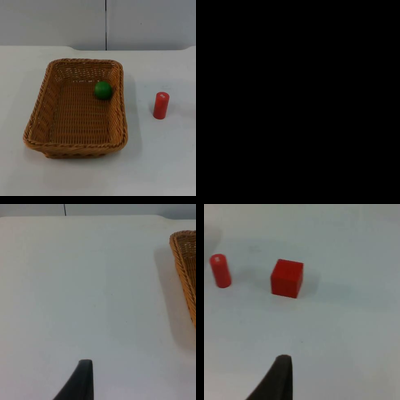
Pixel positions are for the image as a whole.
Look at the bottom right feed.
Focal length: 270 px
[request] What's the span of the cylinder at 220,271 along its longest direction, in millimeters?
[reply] I'd say 65 mm.
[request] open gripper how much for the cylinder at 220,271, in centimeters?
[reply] It measures about 2.8 cm.
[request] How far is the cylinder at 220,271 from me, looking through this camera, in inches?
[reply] Roughly 19.2 in.
